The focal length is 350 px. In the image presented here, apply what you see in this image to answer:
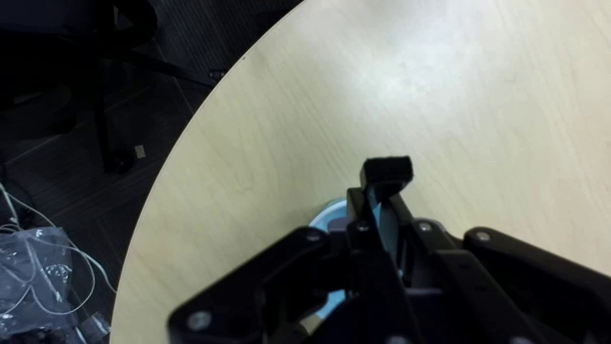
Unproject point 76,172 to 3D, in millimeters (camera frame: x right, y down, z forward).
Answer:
(-707, 1, 1067)

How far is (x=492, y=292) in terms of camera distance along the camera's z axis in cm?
8.7

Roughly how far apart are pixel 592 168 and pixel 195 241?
0.421m

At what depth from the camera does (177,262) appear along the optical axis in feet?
1.202

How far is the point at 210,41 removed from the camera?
1.034 meters

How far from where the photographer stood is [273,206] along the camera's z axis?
0.367m

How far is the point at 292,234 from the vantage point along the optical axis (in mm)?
121

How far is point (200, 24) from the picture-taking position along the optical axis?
1.030 m

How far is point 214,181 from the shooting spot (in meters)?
0.363

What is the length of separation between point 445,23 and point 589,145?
0.645ft

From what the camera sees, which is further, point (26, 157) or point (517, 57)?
point (26, 157)

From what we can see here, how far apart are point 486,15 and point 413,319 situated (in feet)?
1.215

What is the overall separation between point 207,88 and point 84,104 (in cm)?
40.5

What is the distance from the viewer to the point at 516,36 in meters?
0.355

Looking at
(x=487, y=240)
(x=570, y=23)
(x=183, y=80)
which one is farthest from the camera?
(x=183, y=80)

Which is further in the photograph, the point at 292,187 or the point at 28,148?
the point at 28,148

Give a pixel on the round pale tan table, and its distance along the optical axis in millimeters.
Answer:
(268, 157), 364 millimeters

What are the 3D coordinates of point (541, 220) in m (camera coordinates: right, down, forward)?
(0.246, 0.051, 0.372)
